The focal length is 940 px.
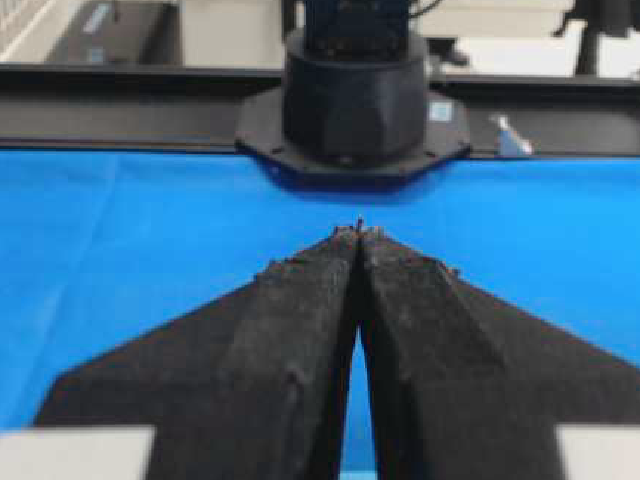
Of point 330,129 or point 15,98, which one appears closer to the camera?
point 330,129

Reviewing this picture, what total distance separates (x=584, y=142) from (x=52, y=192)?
461mm

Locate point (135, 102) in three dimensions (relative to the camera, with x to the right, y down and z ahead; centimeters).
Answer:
(-17.8, -13.3, 90.9)

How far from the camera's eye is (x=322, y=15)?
670mm

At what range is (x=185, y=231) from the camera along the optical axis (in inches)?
28.16

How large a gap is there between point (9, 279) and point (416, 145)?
0.328m

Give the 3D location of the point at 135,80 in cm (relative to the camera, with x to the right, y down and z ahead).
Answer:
(-18.1, -15.7, 92.4)

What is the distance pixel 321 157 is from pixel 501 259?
0.169 metres

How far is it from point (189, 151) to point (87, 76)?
178 millimetres

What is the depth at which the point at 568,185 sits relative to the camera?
0.763 m

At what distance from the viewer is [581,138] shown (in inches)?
33.06

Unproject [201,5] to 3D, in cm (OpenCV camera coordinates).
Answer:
(-18.0, -35.8, 142.7)

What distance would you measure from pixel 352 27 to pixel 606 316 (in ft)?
0.882

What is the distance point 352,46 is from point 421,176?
0.459 ft

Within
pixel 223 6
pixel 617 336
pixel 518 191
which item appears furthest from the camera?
pixel 223 6

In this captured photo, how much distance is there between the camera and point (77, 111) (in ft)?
2.930

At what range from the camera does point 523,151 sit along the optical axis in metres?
0.811

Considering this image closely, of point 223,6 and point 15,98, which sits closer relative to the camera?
point 15,98

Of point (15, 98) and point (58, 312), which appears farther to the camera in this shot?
point (15, 98)

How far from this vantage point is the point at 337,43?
2.249 ft

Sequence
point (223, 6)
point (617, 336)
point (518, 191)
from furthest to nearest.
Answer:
point (223, 6) > point (518, 191) > point (617, 336)

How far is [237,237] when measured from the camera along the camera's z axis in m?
0.708

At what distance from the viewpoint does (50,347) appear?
23.64 inches
